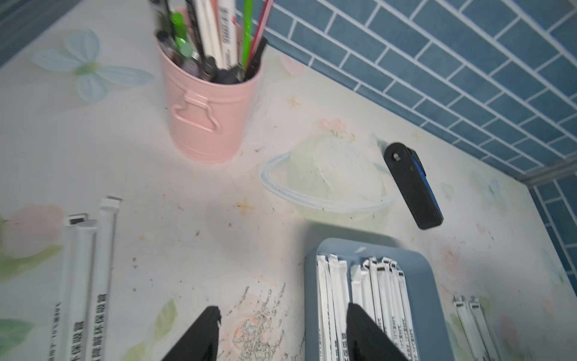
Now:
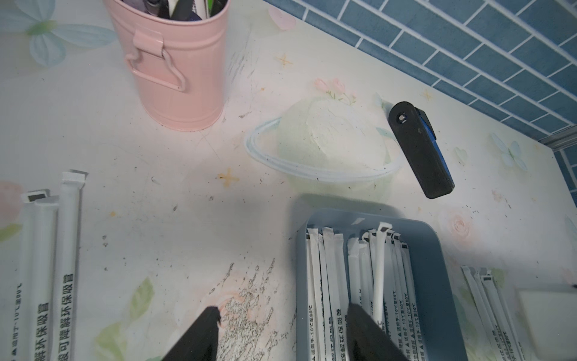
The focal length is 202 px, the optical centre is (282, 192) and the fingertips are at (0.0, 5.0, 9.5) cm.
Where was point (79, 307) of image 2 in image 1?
[110, 326]
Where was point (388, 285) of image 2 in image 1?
[387, 311]
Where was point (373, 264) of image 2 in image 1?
[373, 290]
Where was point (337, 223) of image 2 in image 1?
[342, 251]
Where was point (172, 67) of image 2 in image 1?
[212, 116]
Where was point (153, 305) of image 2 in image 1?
[176, 326]
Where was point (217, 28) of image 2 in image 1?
[249, 88]
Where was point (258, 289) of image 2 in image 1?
[271, 312]
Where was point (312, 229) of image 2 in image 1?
[319, 256]
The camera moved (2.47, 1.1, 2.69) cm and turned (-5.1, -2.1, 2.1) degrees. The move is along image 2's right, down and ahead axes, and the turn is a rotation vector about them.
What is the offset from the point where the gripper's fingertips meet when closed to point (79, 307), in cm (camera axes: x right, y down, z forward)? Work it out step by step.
Same point in image 1: (110, 326)
Lens distortion: small
Without the rotation = (110, 326) rotated by (5.1, 2.1, -2.1) degrees = (135, 304)
Parallax in x = 135 - 79 = 56 px
Pixels from centre = 135 - 282 = -147 px
Depth = (focal length * move right - pixels from centre * move ahead) / parallax = (202 * 2.47 - (-147) * 2.69) / 56 = (498.94 - (-395.43)) / 56 = 894.37 / 56 = 16.0 cm
Right of the camera ~ -16.1 cm
Down from the camera ~ 8.4 cm
From the fingertips = (right, down, depth) - fingertips = (-16.1, 8.4, 16.0) - (0.0, 5.0, 9.5) = (-16.1, 3.4, 6.5) cm
Would the fingertips close on that exact spot? no
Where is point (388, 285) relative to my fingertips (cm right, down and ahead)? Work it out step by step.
Same point in image 1: (387, 311)
Lens distortion: small
Without the rotation = (387, 311) rotated by (5.1, 2.1, -2.1) degrees = (395, 286)
Parallax in x = 395 - 388 = 7 px, too small to triangulate
Depth by eye ~ 24.8 cm
Right of the camera ~ 13.1 cm
Down from the camera ~ 10.6 cm
From the fingertips = (right, down, depth) - fingertips = (13.1, 10.6, 24.8) - (0.0, 5.0, 9.5) = (13.1, 5.6, 15.3) cm
Would the fingertips close on that exact spot? no
